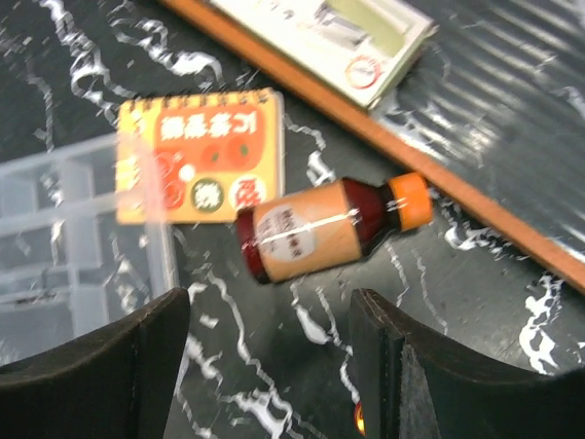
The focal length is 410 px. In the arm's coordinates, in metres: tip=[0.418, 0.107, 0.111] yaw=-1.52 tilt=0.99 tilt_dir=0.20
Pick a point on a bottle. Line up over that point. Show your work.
Bottle: at (325, 226)
Going straight down, the gripper lands at: (307, 293)
Offset right in the image ≈ 0.016 m
Offset up in the image ≈ 0.033 m
Image right, in the arm's axes = (cos(yaw), sin(yaw)) = (cos(-1.52), sin(-1.52)) = (0.051, -0.999)
Image up, in the arm's axes = (-sin(yaw), cos(yaw)) = (0.999, 0.051)
Move = offset right × image right + offset up × image up = 0.016 × (0.051, -0.999) + 0.033 × (0.999, 0.051) = (0.034, -0.014) m
Goal = tip + move = (0.418, 0.107) + (0.034, -0.014) = (0.452, 0.093) m
Distance to move = √(0.034² + (-0.014)²) = 0.037 m
Lined up to begin with (within 0.02 m)? 0.037 ≥ 0.02, so no
